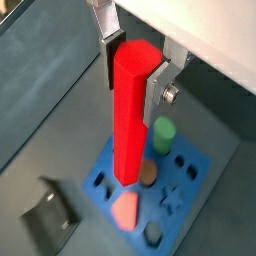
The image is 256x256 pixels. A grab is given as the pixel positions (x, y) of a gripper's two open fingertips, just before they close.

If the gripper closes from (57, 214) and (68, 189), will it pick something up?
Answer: Yes

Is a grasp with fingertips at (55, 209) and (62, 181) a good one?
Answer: Yes

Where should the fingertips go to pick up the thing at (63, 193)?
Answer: [[49, 202], [75, 197]]

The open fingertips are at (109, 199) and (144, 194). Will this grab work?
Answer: Yes

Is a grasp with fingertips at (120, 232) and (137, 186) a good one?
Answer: Yes

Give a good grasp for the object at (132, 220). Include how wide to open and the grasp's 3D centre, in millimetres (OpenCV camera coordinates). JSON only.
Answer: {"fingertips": [[123, 187], [130, 236]], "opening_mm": 77, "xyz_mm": [3, 138, 344]}

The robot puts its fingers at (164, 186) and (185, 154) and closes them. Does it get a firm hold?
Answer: No

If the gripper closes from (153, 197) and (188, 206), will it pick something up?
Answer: Yes

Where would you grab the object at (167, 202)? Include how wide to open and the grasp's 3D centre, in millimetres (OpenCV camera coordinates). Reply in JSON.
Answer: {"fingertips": [[167, 180], [175, 219]], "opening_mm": 62, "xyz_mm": [100, 116, 337]}

